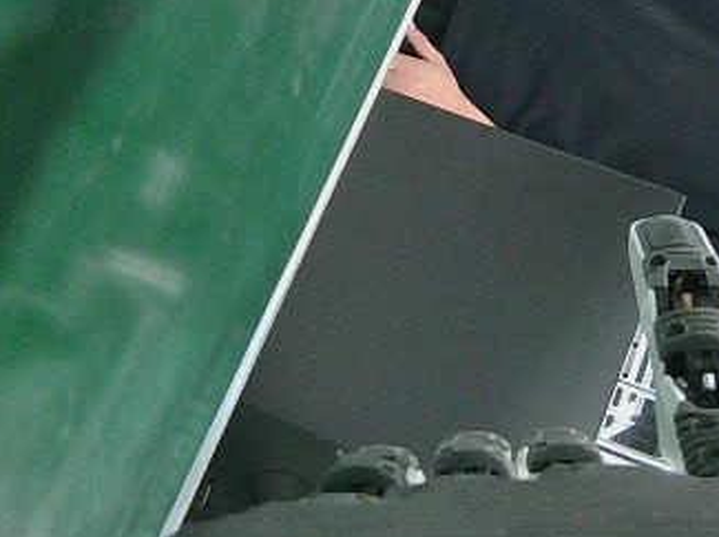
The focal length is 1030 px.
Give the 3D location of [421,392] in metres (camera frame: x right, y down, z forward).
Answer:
(0.037, 0.072, 0.605)

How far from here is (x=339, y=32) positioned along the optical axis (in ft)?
0.734

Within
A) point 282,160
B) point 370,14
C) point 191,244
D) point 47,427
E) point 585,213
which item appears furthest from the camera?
point 585,213

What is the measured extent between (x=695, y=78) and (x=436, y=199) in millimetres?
819

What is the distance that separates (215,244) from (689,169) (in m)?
1.178

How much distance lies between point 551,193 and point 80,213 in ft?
1.547

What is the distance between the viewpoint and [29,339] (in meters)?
0.133

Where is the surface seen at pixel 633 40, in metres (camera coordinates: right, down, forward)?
(0.357, -0.298, 1.301)

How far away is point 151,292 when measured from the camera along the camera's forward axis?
0.172 meters

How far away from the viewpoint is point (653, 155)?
4.213 ft

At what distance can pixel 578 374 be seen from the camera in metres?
0.578

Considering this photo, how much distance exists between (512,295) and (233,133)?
42.6cm

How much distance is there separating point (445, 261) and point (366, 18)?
14.31 inches

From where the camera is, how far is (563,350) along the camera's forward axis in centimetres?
58.0

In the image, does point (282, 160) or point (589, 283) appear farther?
point (589, 283)

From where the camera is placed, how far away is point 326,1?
0.201 m

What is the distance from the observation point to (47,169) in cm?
11.6

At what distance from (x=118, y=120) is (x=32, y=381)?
0.120 feet

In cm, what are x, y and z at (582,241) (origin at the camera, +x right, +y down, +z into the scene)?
(12.7, -1.5, 57.3)

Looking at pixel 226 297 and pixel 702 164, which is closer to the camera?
pixel 226 297

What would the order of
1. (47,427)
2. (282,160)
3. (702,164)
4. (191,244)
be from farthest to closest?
(702,164), (282,160), (191,244), (47,427)

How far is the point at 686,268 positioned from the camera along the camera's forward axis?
211mm
